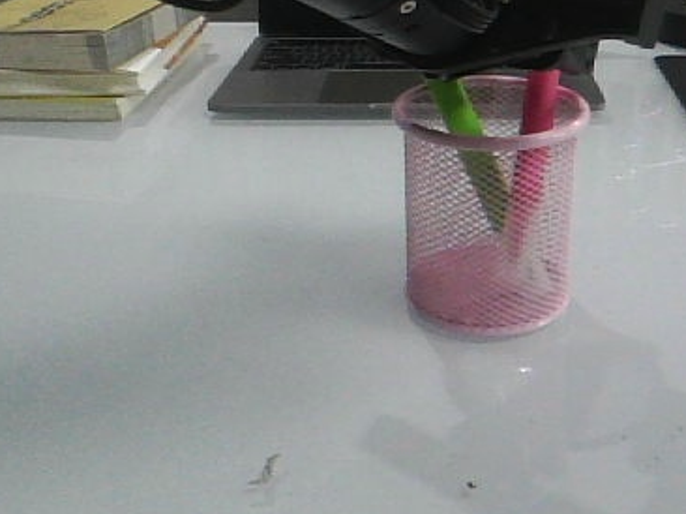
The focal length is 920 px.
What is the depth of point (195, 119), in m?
0.707
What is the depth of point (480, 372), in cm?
40.6
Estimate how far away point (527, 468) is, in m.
0.351
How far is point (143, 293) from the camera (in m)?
0.468
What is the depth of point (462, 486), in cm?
33.8
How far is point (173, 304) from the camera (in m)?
0.458
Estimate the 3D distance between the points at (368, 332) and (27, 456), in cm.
15.3
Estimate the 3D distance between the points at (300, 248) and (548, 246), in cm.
16.2
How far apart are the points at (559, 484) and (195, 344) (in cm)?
18.2
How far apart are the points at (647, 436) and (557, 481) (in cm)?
4.6
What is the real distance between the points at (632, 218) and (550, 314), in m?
0.136
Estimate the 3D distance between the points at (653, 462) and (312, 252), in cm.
23.3
